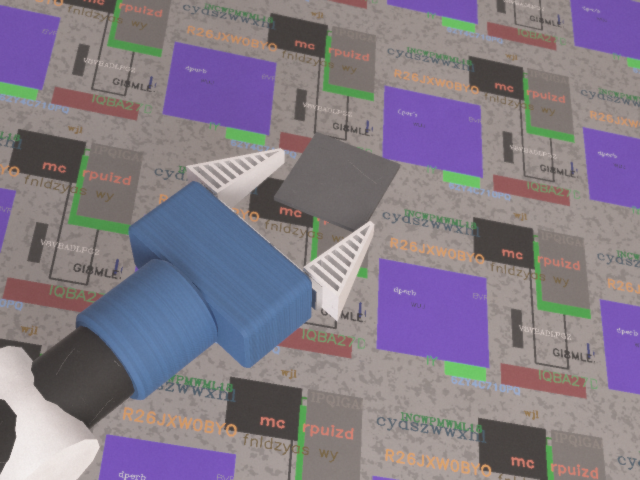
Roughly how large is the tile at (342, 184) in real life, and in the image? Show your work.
Real span ≈ 6.4 cm
Edge pixels: (295, 165), (380, 199)
Apparent span = √((380 - 295)² + (199 - 165)²) = 92 px
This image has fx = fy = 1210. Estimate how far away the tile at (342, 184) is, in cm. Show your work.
Distance = focal length · real span / apparent span = 1210 · 6.4 / 92 = 84.2 cm
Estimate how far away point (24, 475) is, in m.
0.67
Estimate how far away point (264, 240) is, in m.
0.77
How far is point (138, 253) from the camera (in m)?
0.79
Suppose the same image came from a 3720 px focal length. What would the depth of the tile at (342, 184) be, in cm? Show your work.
Distance = focal length · real span / apparent span = 3720 · 6.4 / 92 = 258.8 cm
